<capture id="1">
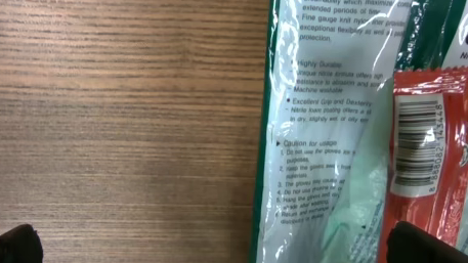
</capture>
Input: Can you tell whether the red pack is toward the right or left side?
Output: right
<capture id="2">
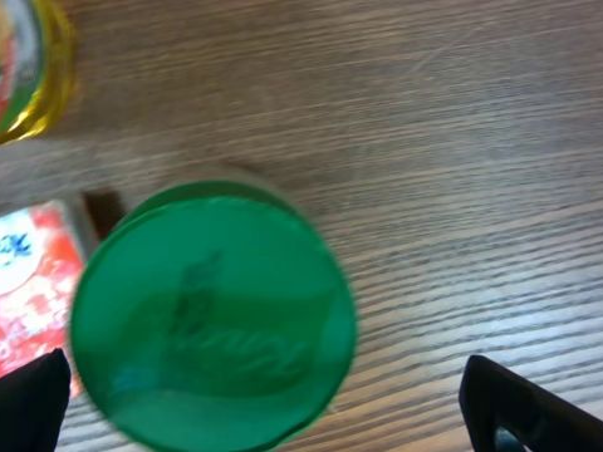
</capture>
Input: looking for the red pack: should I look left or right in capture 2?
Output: left
